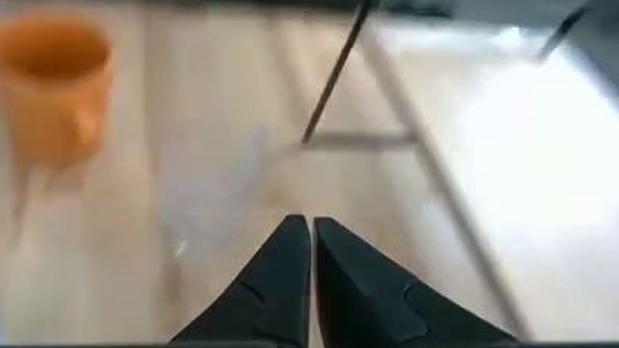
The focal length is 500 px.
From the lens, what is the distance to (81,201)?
0.381 meters

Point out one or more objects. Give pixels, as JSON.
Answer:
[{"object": "glass", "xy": [223, 191]}]

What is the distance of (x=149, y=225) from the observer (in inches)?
15.30

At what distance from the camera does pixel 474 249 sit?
28.3cm

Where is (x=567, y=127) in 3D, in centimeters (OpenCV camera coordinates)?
(18.5, -3.4, 37.4)

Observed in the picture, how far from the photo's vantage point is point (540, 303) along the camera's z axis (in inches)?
10.38

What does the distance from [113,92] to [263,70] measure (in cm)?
16.4

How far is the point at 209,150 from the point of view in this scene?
453mm

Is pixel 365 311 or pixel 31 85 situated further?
pixel 31 85

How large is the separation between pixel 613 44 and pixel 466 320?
3.365 metres

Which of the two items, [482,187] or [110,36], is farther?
[110,36]

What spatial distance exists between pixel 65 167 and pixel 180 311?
0.153 meters

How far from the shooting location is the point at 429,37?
0.402 m

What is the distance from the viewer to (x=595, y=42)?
9.334 feet

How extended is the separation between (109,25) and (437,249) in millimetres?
403

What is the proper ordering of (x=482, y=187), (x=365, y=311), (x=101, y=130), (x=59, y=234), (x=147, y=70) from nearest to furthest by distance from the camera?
1. (x=365, y=311)
2. (x=482, y=187)
3. (x=59, y=234)
4. (x=101, y=130)
5. (x=147, y=70)

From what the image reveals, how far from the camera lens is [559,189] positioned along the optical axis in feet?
1.068

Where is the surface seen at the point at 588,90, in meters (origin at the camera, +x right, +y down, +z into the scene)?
(0.226, -0.068, 0.420)
